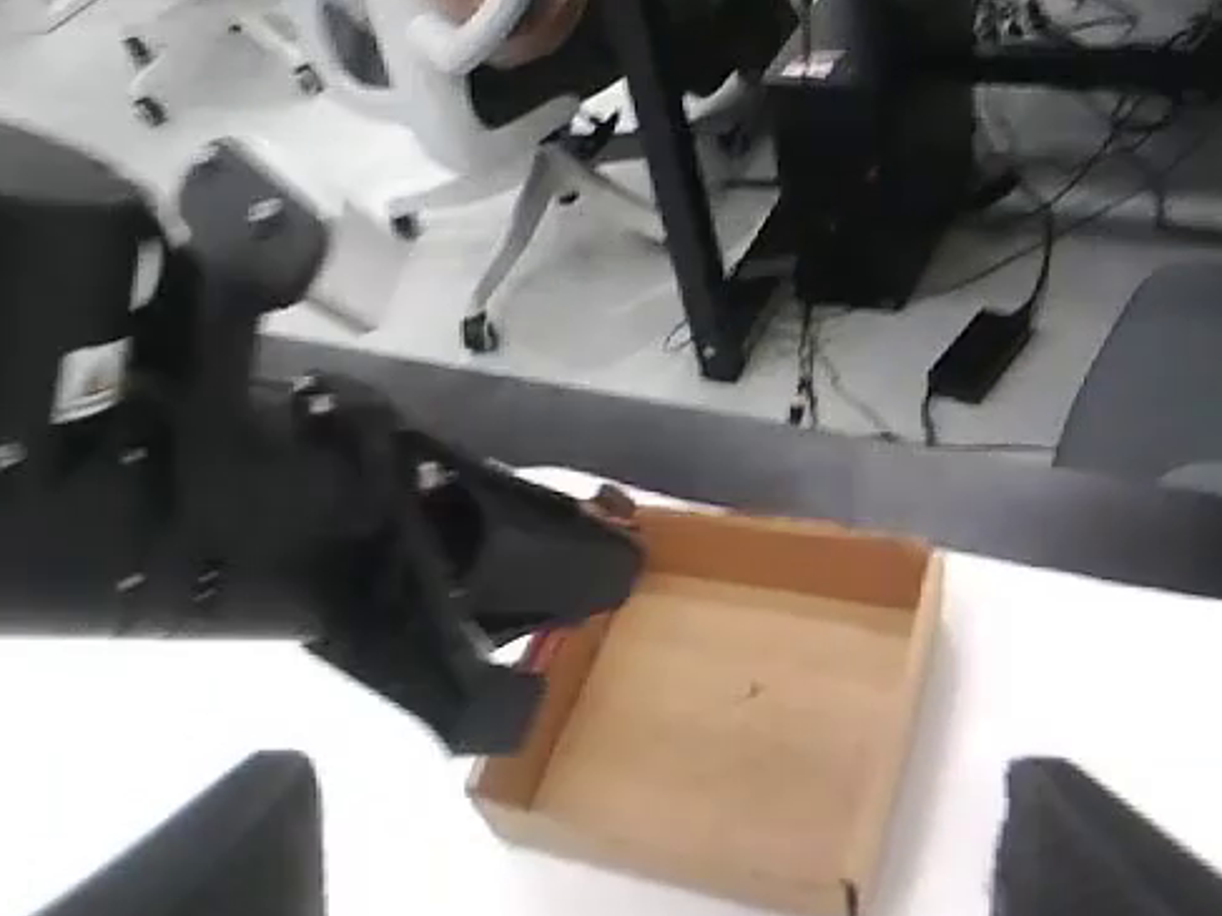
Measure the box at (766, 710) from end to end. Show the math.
True size ≈ 15.9 cm
Opposite edges: (536, 655), (912, 745)
Apparent size = √((912 - 536)² + (745 - 655)²) = 387 px
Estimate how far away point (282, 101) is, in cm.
271.4
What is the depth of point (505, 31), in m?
1.539
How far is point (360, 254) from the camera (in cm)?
26.7
